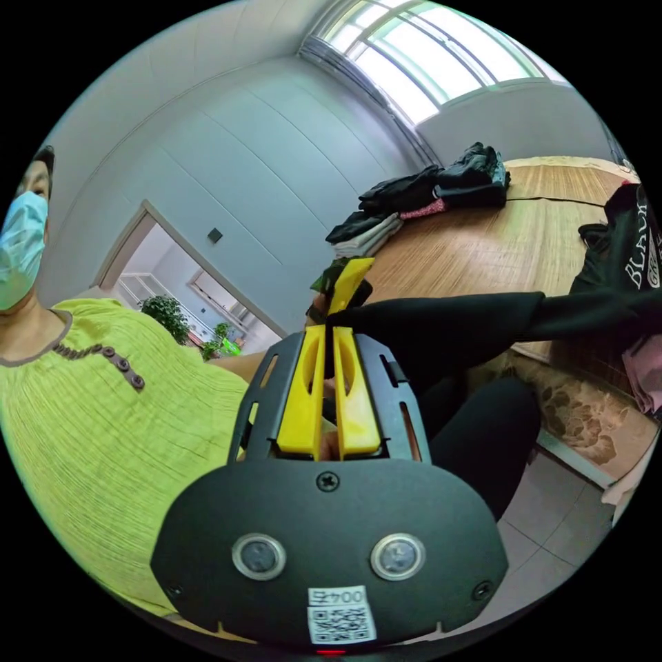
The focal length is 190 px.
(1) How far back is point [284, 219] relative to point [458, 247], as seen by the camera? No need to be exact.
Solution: Around 1.3 metres, I think.
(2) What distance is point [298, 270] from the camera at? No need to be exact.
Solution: That's 2.2 metres.
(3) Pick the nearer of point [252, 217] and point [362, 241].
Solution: Point [362, 241] is in front.
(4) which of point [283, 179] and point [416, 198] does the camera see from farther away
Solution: Probably point [283, 179].
